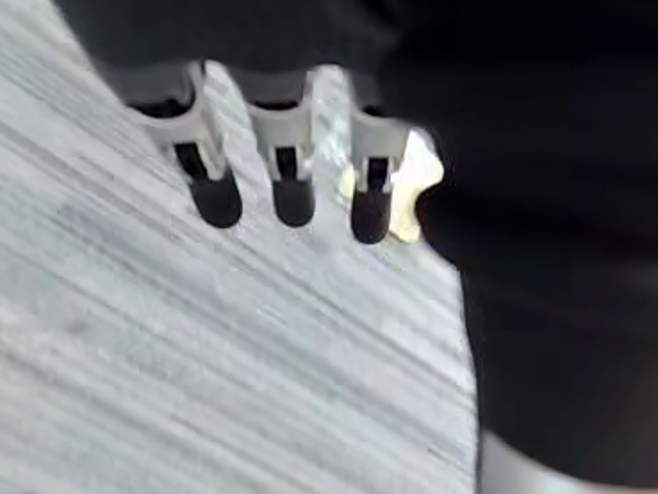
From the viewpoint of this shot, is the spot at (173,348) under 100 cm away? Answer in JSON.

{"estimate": true}

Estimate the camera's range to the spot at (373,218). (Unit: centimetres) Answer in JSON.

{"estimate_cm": 20.8}

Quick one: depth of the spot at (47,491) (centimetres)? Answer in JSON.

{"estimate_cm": 48.2}

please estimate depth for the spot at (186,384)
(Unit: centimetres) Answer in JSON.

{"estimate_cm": 53.2}

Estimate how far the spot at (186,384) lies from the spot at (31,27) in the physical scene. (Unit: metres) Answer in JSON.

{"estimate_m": 0.368}

